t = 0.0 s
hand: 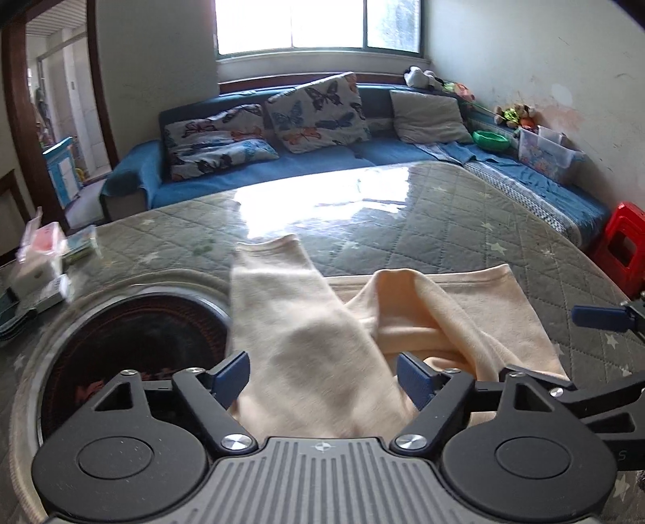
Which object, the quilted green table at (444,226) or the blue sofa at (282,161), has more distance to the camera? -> The blue sofa.
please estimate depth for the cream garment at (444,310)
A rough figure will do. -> 21 cm.
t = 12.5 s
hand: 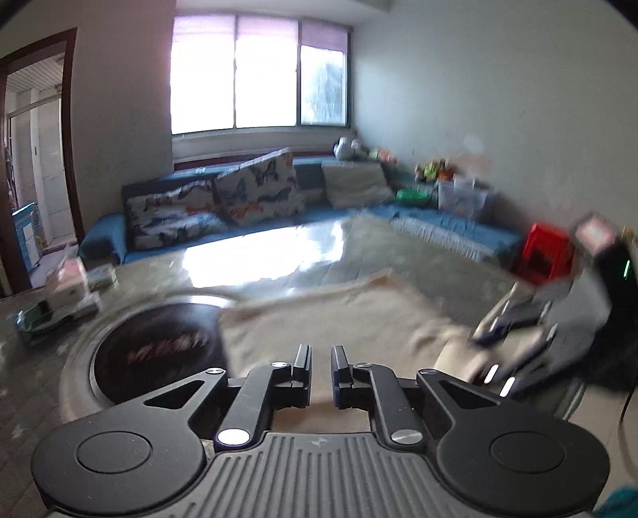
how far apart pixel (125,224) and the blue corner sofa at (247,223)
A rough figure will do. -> 82 cm.
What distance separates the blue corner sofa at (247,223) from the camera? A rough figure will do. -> 191 cm.
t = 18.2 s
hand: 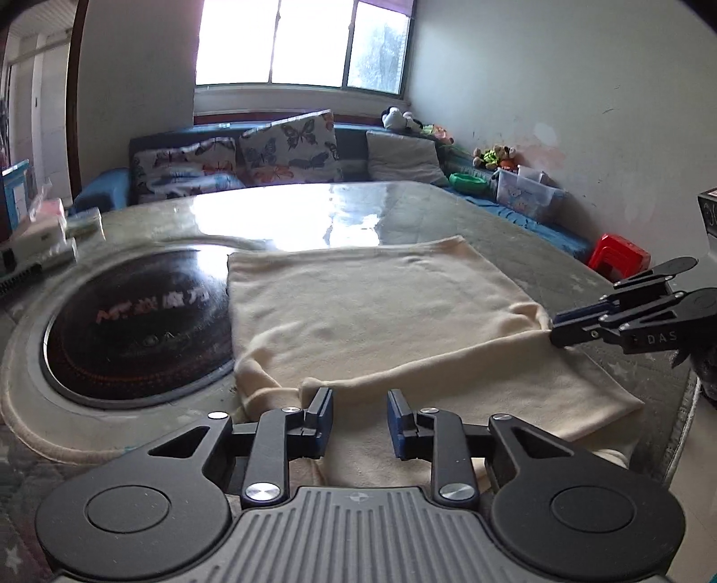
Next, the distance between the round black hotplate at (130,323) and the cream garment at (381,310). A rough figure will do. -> 21 cm.
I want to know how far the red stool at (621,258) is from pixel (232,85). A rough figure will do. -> 291 cm.
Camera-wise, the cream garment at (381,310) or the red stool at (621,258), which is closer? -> The cream garment.
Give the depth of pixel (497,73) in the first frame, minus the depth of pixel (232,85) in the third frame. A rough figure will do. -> -41 cm.
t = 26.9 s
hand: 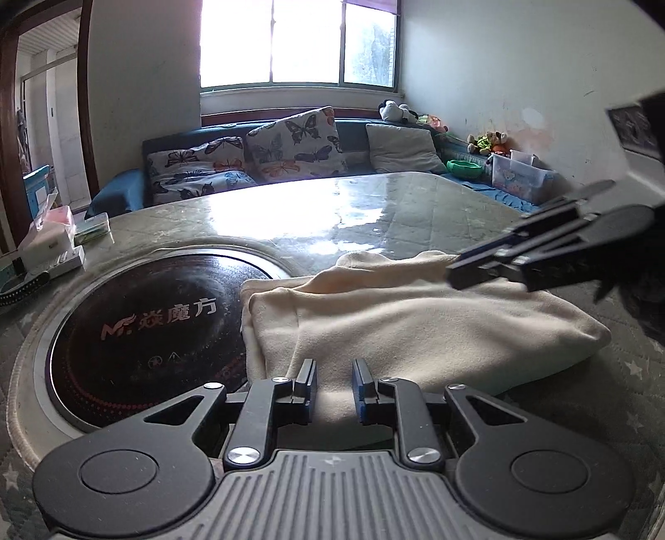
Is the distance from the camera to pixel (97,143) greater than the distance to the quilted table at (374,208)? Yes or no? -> Yes.
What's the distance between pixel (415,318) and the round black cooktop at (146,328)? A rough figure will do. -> 21 cm.
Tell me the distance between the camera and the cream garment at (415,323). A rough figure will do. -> 19 cm.
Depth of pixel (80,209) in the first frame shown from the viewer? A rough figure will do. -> 202 cm.
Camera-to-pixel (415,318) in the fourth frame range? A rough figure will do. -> 19 cm.
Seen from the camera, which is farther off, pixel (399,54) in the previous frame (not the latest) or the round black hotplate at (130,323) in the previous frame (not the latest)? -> Pixel (399,54) in the previous frame (not the latest).
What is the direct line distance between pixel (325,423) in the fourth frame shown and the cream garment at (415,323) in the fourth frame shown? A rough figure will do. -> 9 cm.
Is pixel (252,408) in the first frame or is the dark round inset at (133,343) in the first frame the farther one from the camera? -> The dark round inset at (133,343) in the first frame.
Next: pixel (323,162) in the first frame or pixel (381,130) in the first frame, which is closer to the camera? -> Pixel (323,162) in the first frame.
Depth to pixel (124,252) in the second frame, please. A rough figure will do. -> 130 cm.
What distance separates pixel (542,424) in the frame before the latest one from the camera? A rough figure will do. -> 18 cm.
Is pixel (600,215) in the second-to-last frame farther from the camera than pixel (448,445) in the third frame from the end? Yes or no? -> Yes.
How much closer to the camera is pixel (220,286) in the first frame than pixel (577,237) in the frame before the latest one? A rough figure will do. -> 141 cm.
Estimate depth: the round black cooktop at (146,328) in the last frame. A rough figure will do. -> 22 cm.
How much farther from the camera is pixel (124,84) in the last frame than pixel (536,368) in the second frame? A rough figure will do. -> 107 cm.
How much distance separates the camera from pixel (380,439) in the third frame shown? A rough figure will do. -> 16 cm.
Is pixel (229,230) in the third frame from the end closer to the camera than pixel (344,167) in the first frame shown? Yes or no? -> No.
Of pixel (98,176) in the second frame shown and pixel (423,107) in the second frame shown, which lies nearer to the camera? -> Pixel (98,176) in the second frame shown.
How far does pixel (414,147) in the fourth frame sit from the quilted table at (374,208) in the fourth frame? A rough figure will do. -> 199 cm.
